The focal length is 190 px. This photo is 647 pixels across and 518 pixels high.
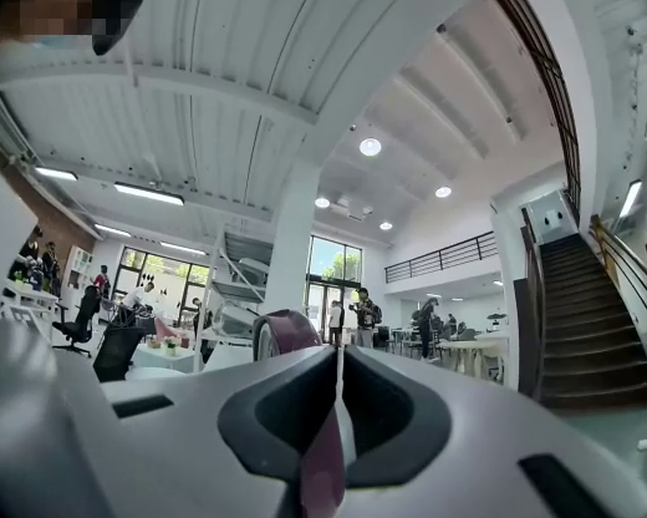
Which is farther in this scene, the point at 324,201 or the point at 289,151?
the point at 324,201

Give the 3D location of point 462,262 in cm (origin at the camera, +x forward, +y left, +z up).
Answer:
(527.2, -458.2, -12.5)

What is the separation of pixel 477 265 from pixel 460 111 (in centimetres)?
466.8

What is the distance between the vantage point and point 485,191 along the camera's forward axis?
4792 millimetres

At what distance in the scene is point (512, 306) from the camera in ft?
4.186

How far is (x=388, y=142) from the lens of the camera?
4.879 metres

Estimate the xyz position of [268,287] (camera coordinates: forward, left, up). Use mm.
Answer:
(1390, 415, -209)

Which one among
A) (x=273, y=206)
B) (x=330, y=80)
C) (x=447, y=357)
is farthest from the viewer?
(x=447, y=357)

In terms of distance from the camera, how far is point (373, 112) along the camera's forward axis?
4.173 meters

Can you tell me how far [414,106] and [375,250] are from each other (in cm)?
594.0

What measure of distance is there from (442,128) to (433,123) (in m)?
0.353

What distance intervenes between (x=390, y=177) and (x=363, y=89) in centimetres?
588.9

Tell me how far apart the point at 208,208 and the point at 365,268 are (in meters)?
6.487

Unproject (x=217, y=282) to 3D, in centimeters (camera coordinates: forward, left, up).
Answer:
(143.8, 86.2, -18.7)

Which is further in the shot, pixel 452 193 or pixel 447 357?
pixel 452 193

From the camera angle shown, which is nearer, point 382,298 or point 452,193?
point 452,193

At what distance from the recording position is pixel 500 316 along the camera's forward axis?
11.036 ft

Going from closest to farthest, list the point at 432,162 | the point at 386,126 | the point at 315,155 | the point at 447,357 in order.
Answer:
1. the point at 315,155
2. the point at 447,357
3. the point at 386,126
4. the point at 432,162

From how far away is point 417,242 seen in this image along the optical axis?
7.192 meters

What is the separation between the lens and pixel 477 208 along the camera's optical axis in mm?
5090

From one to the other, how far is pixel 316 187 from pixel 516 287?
219.0cm

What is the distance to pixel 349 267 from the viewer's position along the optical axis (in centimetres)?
795.6

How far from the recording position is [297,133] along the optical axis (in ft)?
5.610
